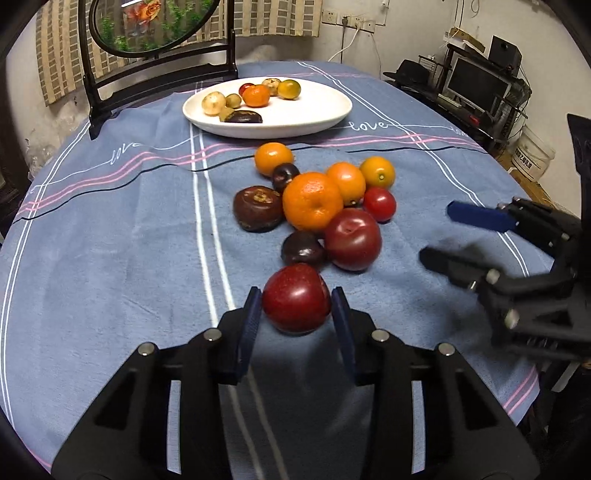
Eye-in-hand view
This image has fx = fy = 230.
(1) A scan reads the image's pixels row by row starting from the bottom. Which does it reach first, the red tomato @ (379,203) or the dark red plum?
Solution: the dark red plum
(2) In a depth map coloured red for near and blue for far, would the red tomato @ (379,203) be redder than the dark red plum?
Solution: no
(3) If a ripple spread out evenly in all directions from the camera, which object would it pass second, the dark red plum or the red tomato @ (379,203)?
Solution: the red tomato
